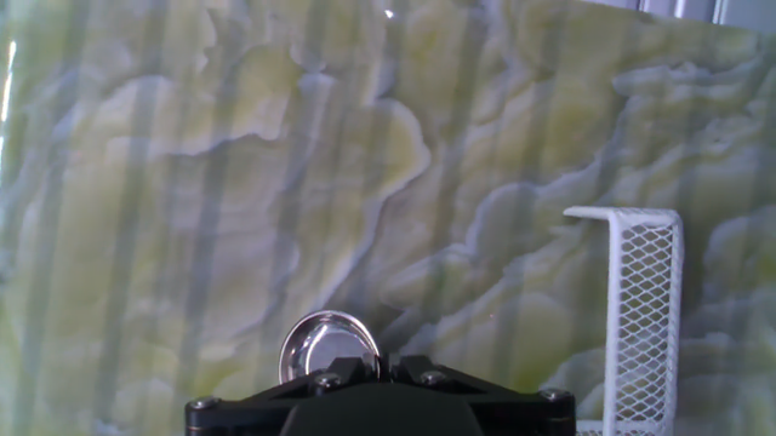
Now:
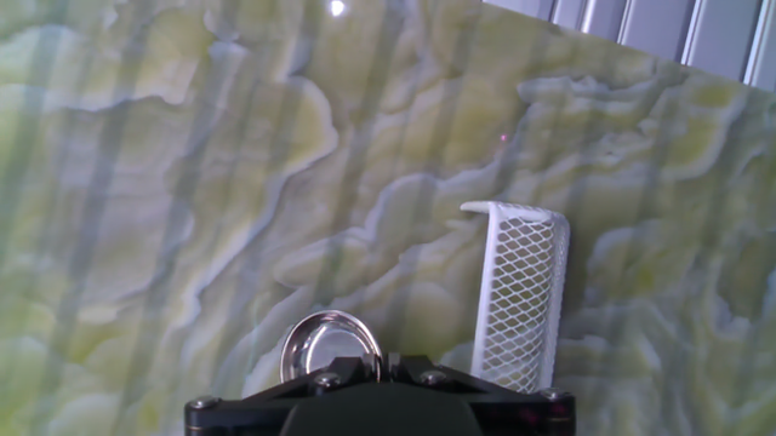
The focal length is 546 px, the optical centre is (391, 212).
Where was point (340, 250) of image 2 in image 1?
[442, 267]
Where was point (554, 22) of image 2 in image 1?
[645, 10]
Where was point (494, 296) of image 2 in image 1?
[623, 308]
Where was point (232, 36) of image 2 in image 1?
[319, 67]
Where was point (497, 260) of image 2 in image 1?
[623, 271]
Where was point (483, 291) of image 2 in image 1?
[610, 303]
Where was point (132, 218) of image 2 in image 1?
[241, 255]
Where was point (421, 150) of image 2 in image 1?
[516, 158]
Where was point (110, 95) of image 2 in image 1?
[209, 137]
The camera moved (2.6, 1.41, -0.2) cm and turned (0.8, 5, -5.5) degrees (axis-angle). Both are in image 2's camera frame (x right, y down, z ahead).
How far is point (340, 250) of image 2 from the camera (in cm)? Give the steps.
In image 1: (442, 267)
Lens distortion: small
With the camera's turn undone = (442, 267) rotated by (-0.8, -5, 5.5) degrees = (388, 277)
Shift in x = 388 - 340 = 48 px
Pixels from centre = 388 - 391 = -3 px
Depth = (focal length * move right - pixels from centre * move ahead) / shift = (546 * 2.6 - (-3) * (-0.2)) / 48 = (1419.6 - 0.6) / 48 = 1419 / 48 = 29.6 cm
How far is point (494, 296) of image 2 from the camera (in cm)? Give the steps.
In image 1: (623, 308)
Lens distortion: small
With the camera's turn undone = (623, 308) rotated by (-0.8, -5, 5.5) degrees = (559, 332)
Shift in x = 559 - 494 = 65 px
Pixels from centre = 559 - 391 = 168 px
Depth = (focal length * move right - pixels from centre * move ahead) / shift = (546 * 2.6 - 168 * (-0.2)) / 65 = (1419.6 - (-33.6)) / 65 = 1453.2 / 65 = 22.4 cm
